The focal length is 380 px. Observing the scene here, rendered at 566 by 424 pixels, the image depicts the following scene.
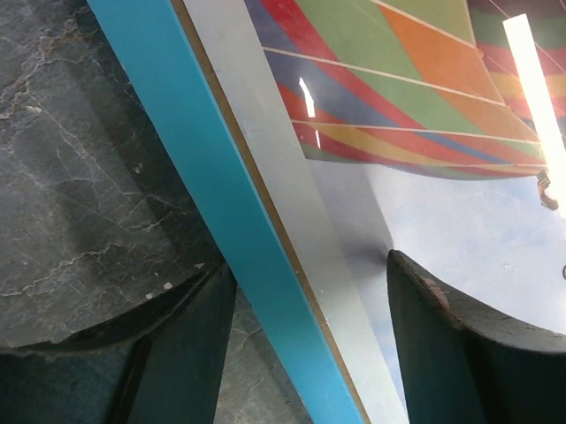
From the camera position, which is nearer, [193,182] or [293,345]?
[193,182]

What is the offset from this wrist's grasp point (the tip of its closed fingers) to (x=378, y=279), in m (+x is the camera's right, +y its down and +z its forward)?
(0.029, 0.009, 0.008)

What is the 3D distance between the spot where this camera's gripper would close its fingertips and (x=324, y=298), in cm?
1.8

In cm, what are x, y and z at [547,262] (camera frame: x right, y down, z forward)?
(11.8, 2.3, 16.0)

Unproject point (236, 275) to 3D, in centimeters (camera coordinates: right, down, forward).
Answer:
(-1.6, 2.3, 13.9)

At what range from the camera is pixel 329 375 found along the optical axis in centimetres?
16.2

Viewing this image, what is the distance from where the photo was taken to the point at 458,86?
13.6 centimetres

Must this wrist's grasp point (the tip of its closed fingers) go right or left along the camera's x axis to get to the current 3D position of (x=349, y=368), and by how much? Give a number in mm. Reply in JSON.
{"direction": "right", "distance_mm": 19}

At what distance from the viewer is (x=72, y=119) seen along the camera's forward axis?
0.417ft

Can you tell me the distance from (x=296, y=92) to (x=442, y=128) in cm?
5.7

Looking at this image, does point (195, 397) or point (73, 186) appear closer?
point (195, 397)

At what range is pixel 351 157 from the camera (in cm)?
14.2

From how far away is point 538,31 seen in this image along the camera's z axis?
13.2cm

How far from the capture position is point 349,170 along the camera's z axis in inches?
5.66

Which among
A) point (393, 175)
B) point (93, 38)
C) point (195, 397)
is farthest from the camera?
point (393, 175)

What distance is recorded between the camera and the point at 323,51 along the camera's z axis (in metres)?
0.130

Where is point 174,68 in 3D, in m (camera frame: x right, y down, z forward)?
(-0.032, -0.042, 0.116)

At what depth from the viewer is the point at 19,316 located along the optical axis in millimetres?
133

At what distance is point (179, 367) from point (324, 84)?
0.100 m

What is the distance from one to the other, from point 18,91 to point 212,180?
0.205 feet

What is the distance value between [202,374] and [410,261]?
0.240 feet

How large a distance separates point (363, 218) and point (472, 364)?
0.286ft

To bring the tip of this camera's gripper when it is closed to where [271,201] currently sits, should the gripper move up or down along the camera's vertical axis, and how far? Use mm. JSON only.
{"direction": "up", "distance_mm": 23}

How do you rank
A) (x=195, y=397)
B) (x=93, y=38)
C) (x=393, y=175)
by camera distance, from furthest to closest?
(x=393, y=175), (x=93, y=38), (x=195, y=397)

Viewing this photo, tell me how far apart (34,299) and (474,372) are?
0.444 ft

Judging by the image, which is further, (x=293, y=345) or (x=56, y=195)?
(x=293, y=345)

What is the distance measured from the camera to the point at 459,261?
0.159 meters
